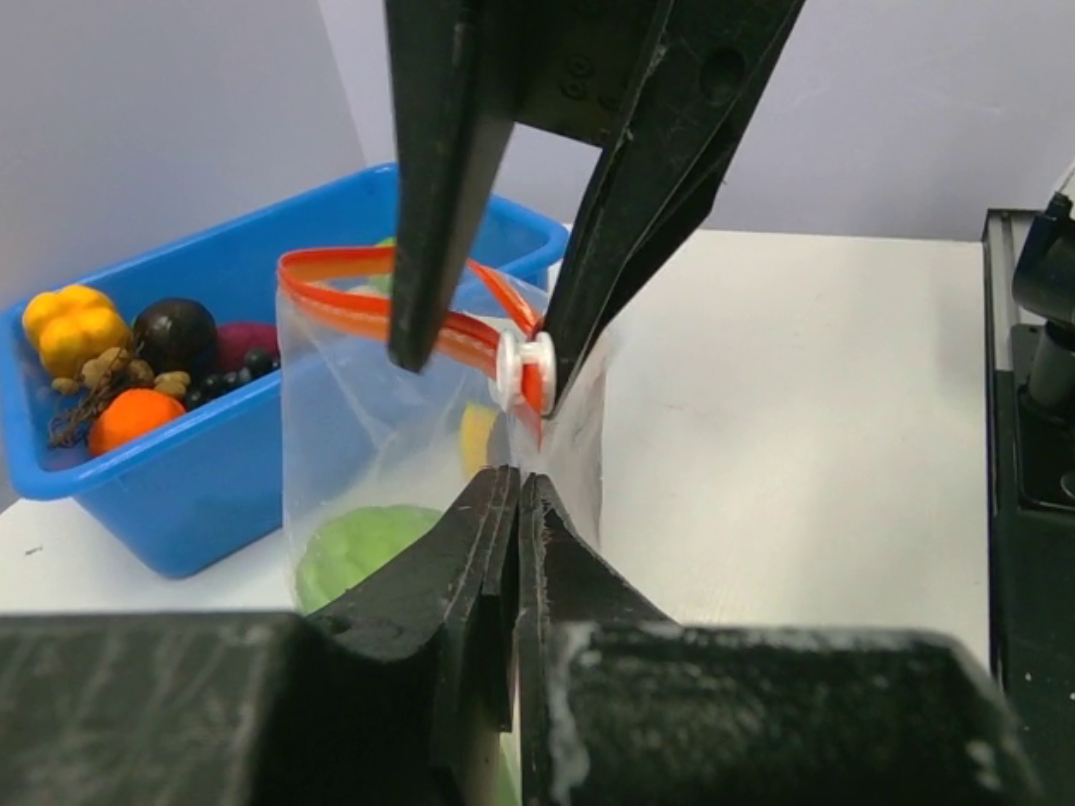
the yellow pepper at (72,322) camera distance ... 55.0 centimetres
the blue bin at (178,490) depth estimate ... 45.1 centimetres
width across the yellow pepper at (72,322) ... 6.1 centimetres
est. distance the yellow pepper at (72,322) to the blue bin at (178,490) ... 19.9 centimetres
